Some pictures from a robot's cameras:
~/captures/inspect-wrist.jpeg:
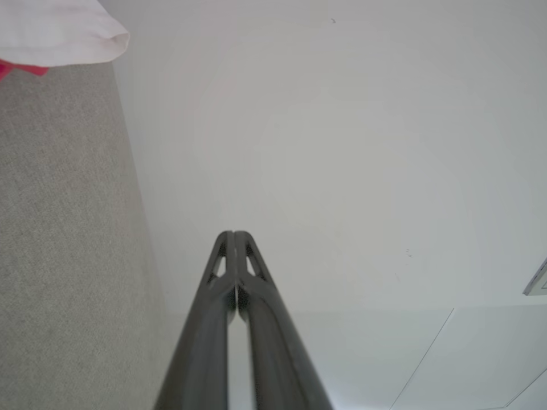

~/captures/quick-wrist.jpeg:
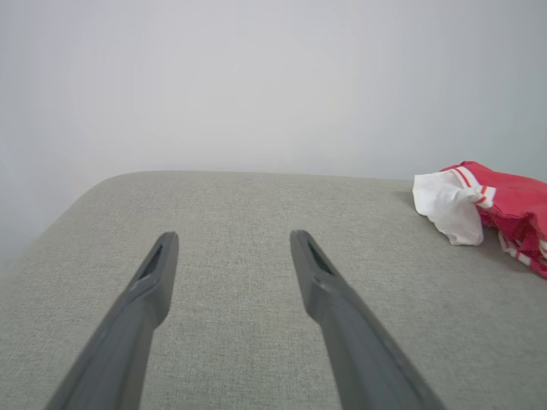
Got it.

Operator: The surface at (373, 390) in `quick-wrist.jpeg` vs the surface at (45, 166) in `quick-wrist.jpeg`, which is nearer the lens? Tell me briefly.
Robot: the surface at (373, 390) in `quick-wrist.jpeg`
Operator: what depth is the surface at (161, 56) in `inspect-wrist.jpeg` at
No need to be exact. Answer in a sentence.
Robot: Its depth is about 0.45 m.
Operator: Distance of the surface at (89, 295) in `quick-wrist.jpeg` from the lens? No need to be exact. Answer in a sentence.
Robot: I'd say 0.25 m.
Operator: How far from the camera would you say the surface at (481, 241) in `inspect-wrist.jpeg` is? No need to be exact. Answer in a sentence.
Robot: It's 0.68 m away.
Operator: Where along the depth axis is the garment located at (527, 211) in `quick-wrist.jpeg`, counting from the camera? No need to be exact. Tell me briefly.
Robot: Roughly 0.28 m from the viewpoint.
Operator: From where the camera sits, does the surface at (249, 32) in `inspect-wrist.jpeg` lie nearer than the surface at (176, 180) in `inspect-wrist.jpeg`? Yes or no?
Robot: Yes.
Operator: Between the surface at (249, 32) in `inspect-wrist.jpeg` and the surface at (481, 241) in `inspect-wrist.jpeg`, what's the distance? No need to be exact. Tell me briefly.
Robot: Just about 0.66 m.
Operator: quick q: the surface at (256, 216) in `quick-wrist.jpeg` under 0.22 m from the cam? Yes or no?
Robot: No.
